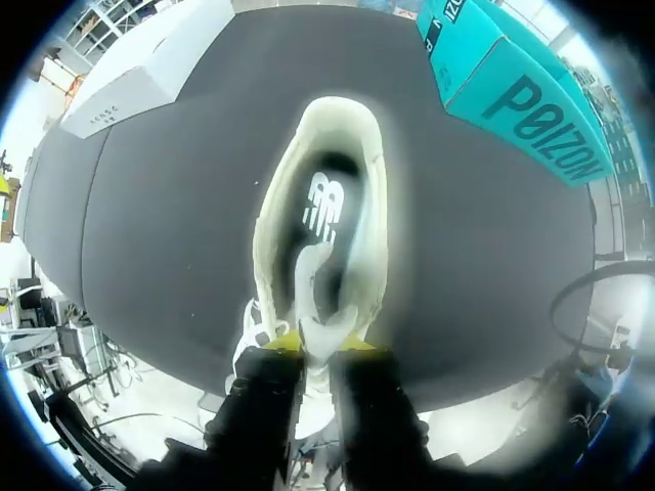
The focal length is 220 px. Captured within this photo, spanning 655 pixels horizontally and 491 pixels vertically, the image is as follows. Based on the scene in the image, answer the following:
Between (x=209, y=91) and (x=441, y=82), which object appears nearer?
(x=441, y=82)

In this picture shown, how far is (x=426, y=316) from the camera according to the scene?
206 millimetres

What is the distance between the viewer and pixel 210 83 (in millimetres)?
219

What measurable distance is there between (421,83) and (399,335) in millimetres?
330

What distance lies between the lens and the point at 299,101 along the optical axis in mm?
215

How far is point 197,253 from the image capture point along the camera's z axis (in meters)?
0.212

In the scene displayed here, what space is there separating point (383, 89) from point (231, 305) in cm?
31.6

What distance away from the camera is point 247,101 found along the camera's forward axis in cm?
21.6

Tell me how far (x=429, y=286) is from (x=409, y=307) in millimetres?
30

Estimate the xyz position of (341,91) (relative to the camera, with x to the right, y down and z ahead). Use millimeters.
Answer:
(25, -193, 215)

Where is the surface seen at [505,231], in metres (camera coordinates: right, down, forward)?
(0.242, -0.021, 0.206)

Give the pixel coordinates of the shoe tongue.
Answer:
(306, 278)

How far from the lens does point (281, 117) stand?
0.704 ft

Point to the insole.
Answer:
(325, 199)

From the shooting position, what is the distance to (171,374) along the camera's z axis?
8.24 inches

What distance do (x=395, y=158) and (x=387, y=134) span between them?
0.031 m

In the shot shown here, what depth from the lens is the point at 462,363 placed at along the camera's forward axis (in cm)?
20.3
